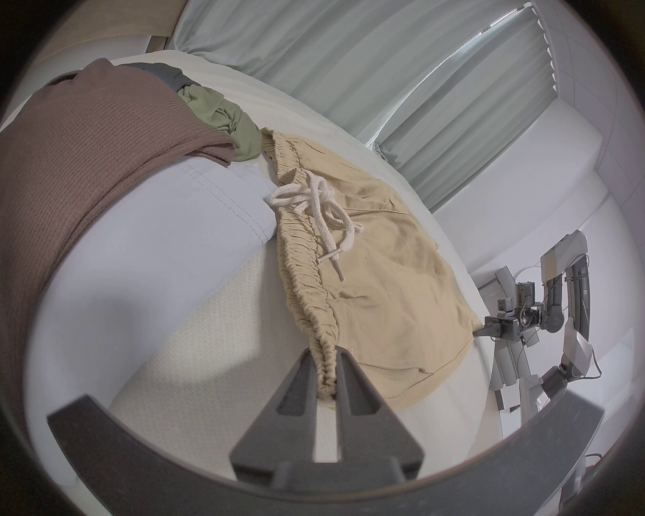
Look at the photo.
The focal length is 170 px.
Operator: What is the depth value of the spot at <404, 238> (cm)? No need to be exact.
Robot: around 24 centimetres
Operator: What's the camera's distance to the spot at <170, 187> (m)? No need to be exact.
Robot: around 0.07 metres
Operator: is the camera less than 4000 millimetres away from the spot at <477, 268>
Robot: yes
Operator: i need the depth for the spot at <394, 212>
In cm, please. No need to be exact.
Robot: around 23 centimetres
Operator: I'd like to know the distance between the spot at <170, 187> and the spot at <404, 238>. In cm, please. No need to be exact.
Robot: around 26 centimetres
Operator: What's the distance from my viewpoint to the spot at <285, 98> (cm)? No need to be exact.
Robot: around 58 centimetres
